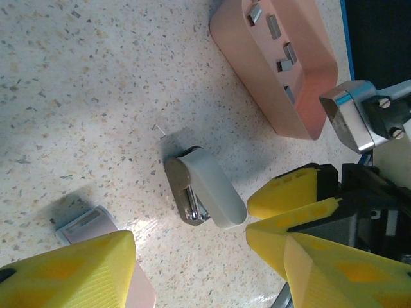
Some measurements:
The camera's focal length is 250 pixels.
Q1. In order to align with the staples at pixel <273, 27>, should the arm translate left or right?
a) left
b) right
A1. b)

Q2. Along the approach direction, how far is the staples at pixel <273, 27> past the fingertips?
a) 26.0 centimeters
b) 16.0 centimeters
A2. a)

